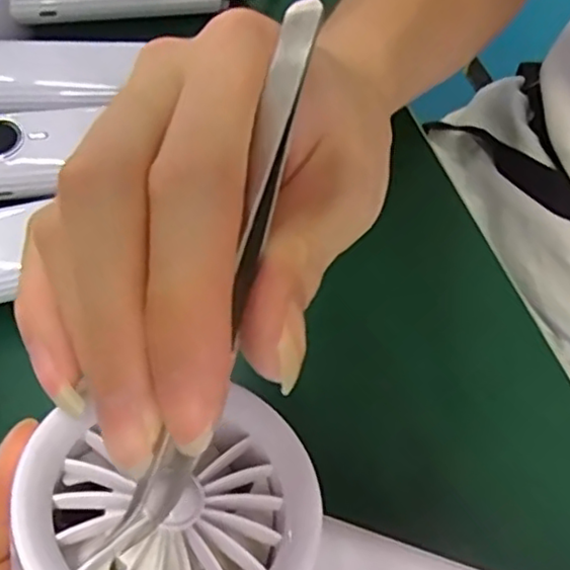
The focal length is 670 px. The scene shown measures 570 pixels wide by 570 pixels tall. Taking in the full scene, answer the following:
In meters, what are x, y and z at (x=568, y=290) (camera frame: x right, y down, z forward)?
(0.160, 0.002, 0.383)

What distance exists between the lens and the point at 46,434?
0.140 metres

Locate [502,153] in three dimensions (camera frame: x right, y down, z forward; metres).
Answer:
(0.138, -0.084, 0.424)

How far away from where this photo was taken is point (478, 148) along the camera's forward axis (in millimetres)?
450

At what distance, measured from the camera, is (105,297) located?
118 millimetres

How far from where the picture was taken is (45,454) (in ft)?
0.452

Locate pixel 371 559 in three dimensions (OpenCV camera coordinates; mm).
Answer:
(19, 62, 156)

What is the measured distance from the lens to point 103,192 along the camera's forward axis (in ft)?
0.383

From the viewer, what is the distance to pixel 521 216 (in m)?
0.407

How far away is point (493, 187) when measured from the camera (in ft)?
1.396

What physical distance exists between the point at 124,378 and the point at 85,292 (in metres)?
0.017

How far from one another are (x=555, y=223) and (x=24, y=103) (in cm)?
29.6

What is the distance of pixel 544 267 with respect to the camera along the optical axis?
1.296ft

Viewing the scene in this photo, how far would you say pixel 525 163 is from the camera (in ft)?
1.349
